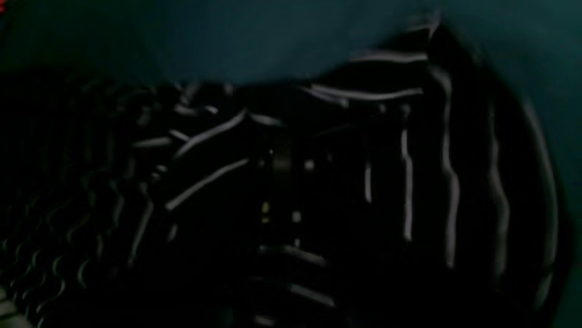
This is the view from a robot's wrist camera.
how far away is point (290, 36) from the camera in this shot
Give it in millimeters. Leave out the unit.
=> 198
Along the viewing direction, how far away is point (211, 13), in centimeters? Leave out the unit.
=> 21.5
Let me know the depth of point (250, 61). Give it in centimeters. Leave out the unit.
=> 20.2
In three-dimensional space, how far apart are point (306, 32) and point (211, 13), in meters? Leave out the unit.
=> 0.087
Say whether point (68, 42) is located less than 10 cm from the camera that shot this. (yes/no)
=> no
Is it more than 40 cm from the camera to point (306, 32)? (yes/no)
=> no
